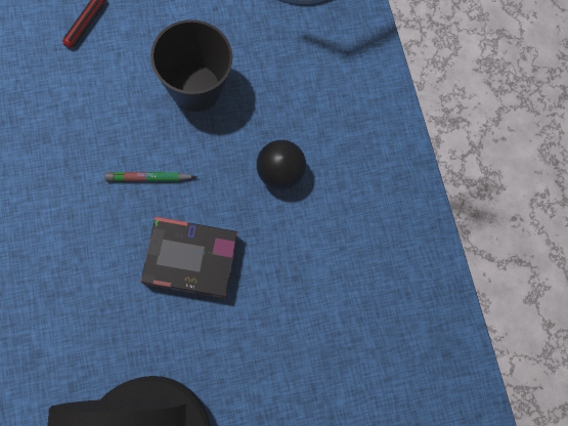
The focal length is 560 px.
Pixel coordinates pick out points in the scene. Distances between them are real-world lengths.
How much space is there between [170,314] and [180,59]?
0.972 ft

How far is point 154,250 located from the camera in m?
0.601

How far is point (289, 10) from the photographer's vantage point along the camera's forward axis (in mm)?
717

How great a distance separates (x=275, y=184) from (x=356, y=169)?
11.2cm

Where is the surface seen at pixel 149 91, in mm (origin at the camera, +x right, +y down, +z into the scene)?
(-160, -145, 673)

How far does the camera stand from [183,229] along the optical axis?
610mm

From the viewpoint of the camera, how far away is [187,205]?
25.43 inches

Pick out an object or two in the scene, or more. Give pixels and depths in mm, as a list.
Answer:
- pen (146,176): 638 mm
- screwdriver (86,17): 671 mm
- box (189,257): 604 mm
- cup (192,62): 678 mm

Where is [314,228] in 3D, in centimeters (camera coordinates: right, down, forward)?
(3.6, 1.8, 65.5)

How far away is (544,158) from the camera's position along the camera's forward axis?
5.286ft

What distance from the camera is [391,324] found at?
2.094ft

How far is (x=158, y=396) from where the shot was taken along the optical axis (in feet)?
1.845

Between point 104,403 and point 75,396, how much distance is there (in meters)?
0.198

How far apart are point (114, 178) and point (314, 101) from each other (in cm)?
25.6

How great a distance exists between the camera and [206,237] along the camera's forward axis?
0.610 m
